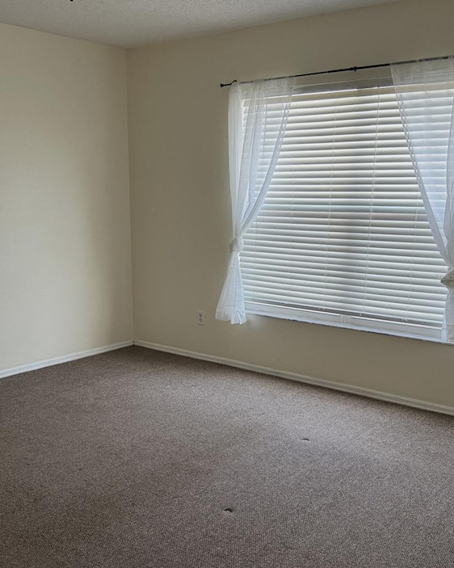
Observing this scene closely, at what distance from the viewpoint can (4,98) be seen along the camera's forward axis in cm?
459

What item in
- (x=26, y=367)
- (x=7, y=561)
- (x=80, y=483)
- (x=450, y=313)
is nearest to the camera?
(x=7, y=561)

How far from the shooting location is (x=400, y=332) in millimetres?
4214

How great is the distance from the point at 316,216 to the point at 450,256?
1.05 meters

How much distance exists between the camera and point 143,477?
3.17m

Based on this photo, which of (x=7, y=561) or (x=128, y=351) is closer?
(x=7, y=561)

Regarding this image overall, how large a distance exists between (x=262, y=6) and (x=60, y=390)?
314cm

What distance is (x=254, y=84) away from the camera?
4.61 metres

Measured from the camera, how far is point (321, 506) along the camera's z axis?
291cm

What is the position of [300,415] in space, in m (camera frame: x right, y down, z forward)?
(0.50, 0.89, 4.05)

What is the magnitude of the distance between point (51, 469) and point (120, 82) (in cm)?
365

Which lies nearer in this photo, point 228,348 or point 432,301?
point 432,301

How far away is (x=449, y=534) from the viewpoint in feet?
8.87

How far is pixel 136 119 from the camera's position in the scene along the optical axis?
217 inches

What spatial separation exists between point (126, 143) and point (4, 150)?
1287 millimetres

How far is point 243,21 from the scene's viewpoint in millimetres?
4478

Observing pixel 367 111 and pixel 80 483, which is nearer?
pixel 80 483

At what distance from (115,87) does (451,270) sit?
3399mm

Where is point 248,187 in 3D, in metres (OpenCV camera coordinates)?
(0.17, -0.77, 4.73)

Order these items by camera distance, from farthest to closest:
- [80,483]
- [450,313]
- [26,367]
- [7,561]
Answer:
[26,367]
[450,313]
[80,483]
[7,561]

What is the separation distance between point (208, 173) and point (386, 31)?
1788 millimetres

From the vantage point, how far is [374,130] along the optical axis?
4.15 meters

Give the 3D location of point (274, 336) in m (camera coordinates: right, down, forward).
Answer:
(0.38, 0.43, 4.84)
